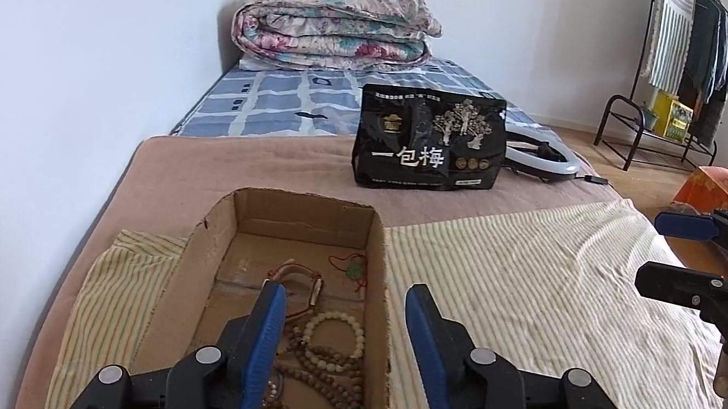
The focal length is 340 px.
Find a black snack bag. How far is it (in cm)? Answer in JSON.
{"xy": [427, 145], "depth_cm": 48.3}
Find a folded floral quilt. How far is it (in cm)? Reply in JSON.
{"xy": [337, 28], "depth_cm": 106.0}
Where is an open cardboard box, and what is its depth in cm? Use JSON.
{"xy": [378, 244], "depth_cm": 32.1}
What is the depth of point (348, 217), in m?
0.364
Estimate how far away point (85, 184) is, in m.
0.377
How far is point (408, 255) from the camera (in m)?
0.387
